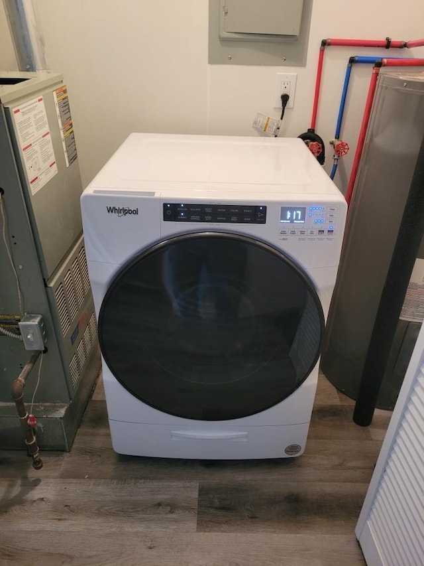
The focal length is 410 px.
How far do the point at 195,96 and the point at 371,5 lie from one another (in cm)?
67

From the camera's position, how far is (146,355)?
44.1 inches

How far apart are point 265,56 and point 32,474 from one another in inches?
64.5

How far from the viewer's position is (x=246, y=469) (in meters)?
1.38

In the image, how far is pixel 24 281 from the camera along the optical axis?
1.17m

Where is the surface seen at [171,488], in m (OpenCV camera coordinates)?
(-0.13, 0.66, 1.32)

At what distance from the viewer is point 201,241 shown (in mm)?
950

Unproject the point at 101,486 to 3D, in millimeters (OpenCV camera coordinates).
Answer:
(-354, 654, 1314)

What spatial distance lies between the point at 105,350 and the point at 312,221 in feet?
2.09

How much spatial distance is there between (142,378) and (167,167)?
1.94ft

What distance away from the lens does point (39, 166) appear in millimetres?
1122

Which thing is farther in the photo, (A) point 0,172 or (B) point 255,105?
(B) point 255,105

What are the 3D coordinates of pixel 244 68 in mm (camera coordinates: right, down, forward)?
(118, -772, 1477)

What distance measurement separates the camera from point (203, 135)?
4.89 feet

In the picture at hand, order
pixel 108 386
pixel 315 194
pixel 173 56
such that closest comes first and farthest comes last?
pixel 315 194 < pixel 108 386 < pixel 173 56

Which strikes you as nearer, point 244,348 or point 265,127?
point 244,348

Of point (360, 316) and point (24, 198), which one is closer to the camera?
point (24, 198)

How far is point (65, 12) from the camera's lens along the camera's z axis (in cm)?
139

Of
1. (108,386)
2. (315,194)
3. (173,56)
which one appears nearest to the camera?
(315,194)

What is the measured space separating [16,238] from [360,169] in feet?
3.73

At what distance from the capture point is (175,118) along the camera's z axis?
5.13 feet

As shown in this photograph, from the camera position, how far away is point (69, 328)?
4.44 feet

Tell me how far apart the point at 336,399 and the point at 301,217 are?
0.98m
